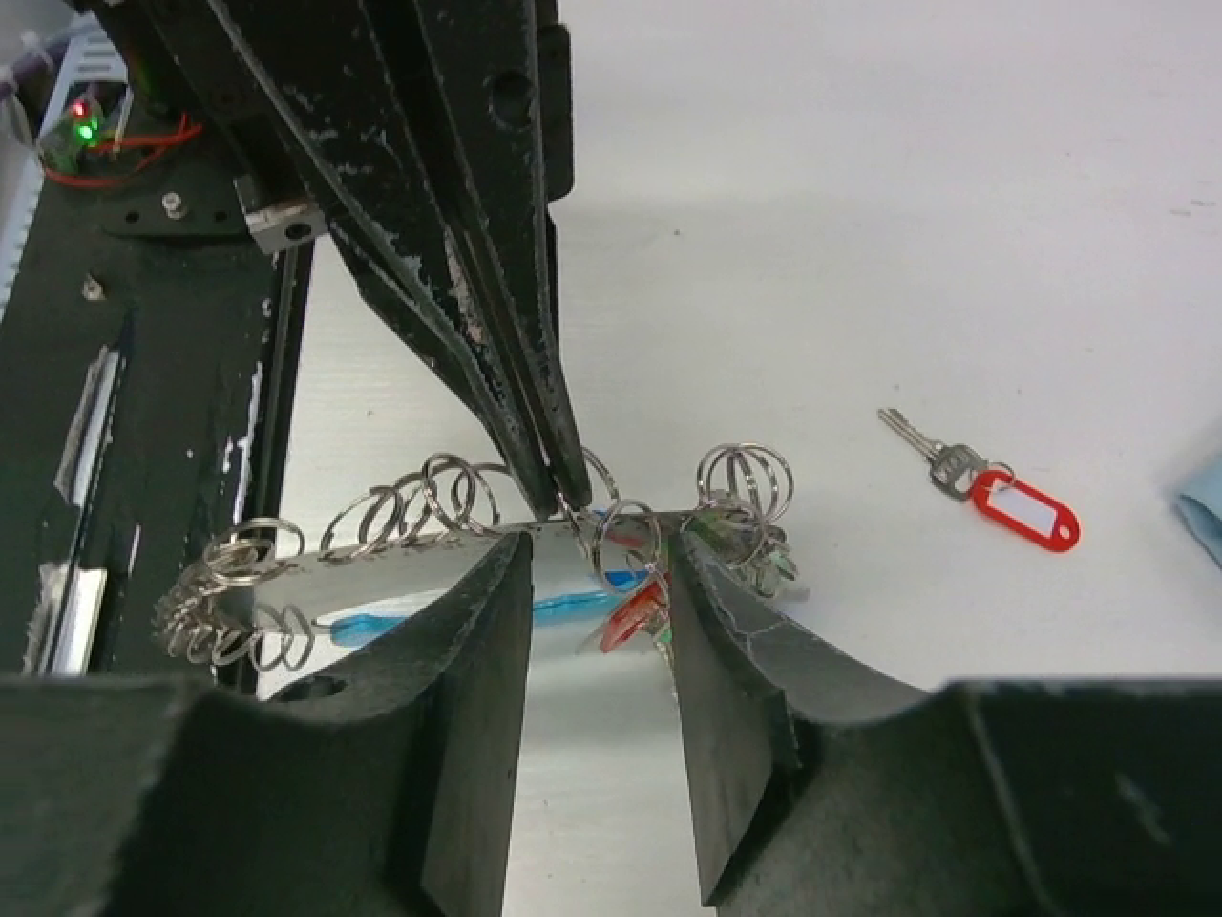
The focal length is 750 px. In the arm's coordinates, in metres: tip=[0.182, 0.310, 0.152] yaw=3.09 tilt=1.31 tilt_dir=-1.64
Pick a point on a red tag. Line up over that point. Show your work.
Red tag: at (1003, 497)
Spot straight below the gripper: (577, 661)
Gap right in the picture ~ 0.180 m
Gap up in the picture ~ 0.067 m
Picture right, in the arm's axes = (cos(yaw), sin(yaw)) = (cos(3.09), sin(3.09)) = (-0.999, 0.052)
Picture up, in the arm's axes = (-sin(yaw), cos(yaw)) = (-0.052, -0.999)
Move = gap right * picture right + gap up * picture up = 0.180 * (-0.999, 0.052) + 0.067 * (-0.052, -0.999) = (-0.183, -0.058) m
Goal = tip + move = (0.182, 0.310) + (-0.183, -0.058) = (-0.001, 0.252) m
Distance to move = sqrt((-0.183)**2 + (-0.058)**2) = 0.192 m
Lined up to begin with (within 0.02 m)? 0.192 >= 0.02, so no
